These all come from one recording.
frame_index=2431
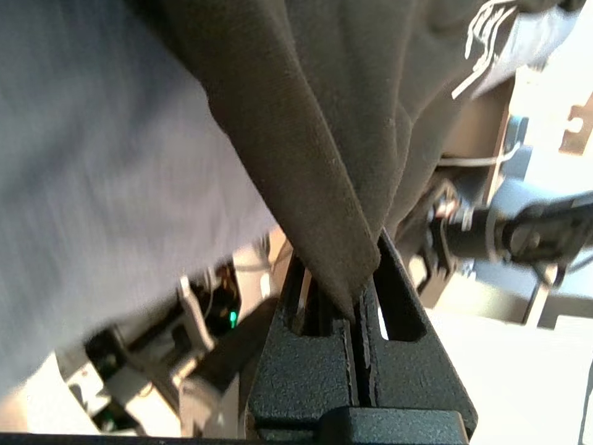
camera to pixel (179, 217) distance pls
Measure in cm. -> about 18.7cm
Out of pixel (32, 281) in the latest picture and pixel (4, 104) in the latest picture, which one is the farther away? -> pixel (32, 281) in the latest picture
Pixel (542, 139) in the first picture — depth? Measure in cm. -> about 130.2cm
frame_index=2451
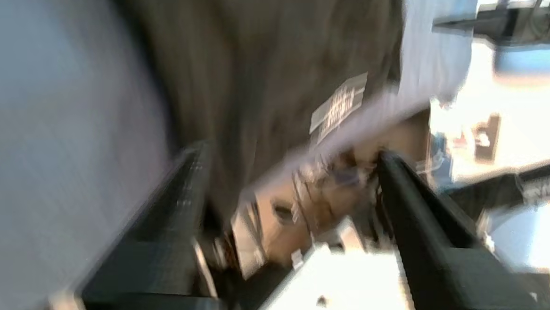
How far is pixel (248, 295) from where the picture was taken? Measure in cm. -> about 43.1cm
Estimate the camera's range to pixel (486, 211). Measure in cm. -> about 53.3cm
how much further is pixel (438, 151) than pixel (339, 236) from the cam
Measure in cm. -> about 68.9cm
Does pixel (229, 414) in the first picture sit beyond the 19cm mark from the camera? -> yes
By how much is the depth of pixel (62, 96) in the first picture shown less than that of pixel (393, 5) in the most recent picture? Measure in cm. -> 34.4cm
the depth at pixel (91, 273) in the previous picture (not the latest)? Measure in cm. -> about 15.5cm
